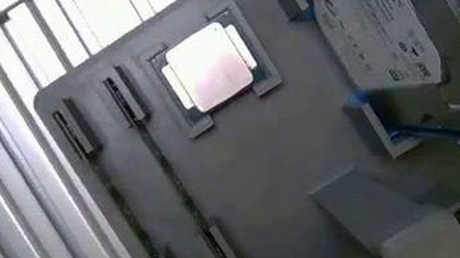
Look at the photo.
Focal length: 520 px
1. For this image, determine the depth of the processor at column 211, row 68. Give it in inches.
The distance between the lens and the processor at column 211, row 68 is 11.9 inches.
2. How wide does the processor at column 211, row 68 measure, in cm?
The processor at column 211, row 68 measures 4.5 centimeters across.
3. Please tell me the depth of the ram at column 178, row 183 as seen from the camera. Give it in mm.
In camera coordinates, the ram at column 178, row 183 has a depth of 321 millimeters.
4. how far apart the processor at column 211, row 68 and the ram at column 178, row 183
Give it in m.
A string stretched from the processor at column 211, row 68 to the ram at column 178, row 183 would measure 0.073 meters.
